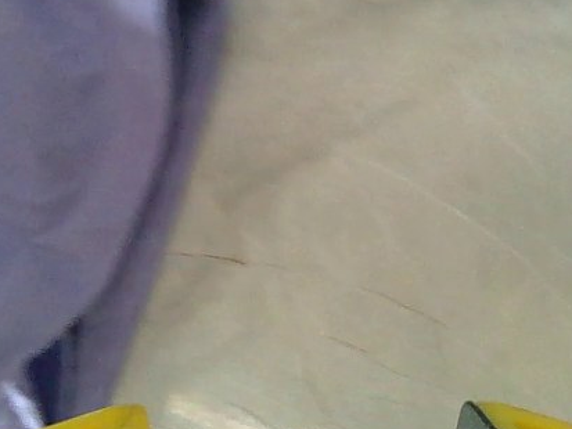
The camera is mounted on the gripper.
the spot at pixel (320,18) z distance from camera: 0.149 meters
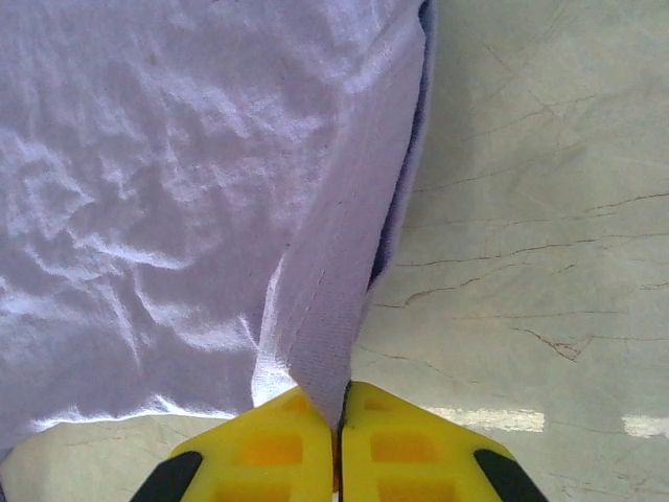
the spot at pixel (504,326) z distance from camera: 0.142 meters
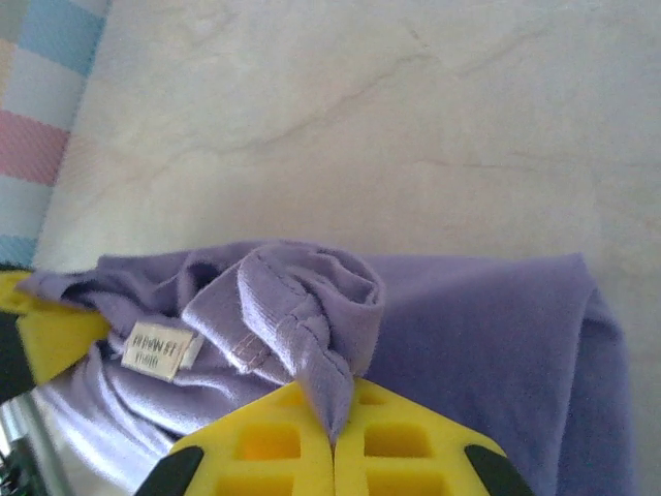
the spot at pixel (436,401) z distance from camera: 0.156 meters
